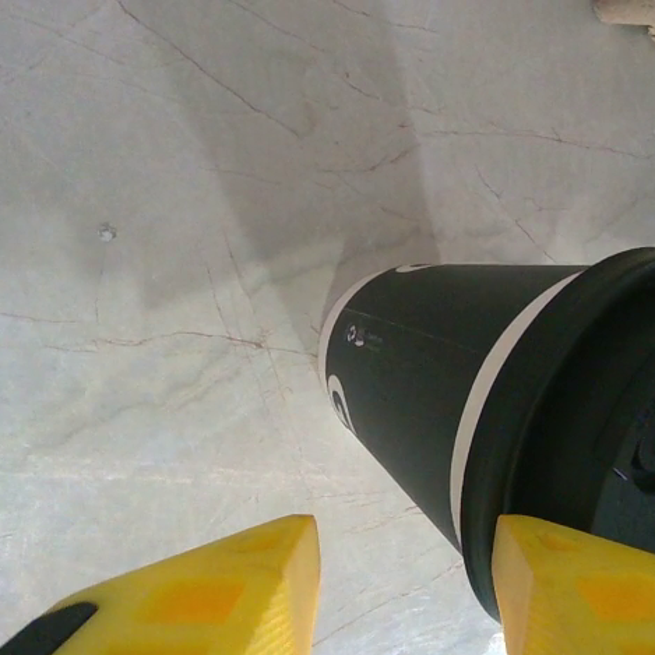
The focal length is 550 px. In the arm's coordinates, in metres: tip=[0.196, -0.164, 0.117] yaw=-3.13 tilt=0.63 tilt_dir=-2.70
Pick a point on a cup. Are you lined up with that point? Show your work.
Cup: pixel (425, 379)
Where the gripper would land if lowered vertically: (229, 394)
Gap right in the image ≈ 0.022 m
Gap up in the image ≈ 0.019 m
Image right, in the arm's axes = (cos(yaw), sin(yaw)) = (cos(-3.13), sin(-3.13)) = (-1.000, -0.012)
Image up, in the arm's axes = (-sin(yaw), cos(yaw)) = (0.012, -1.000)
Move = gap right * image right + gap up * image up = 0.022 * (-1.000, -0.012) + 0.019 * (0.012, -1.000) = (-0.022, -0.019) m
Goal = tip + move = (0.196, -0.164) + (-0.022, -0.019) = (0.174, -0.183) m
Distance to move = sqrt((-0.022)^2 + (-0.019)^2) = 0.029 m
Lined up (within 0.02 m)? 0.029 >= 0.02, so no
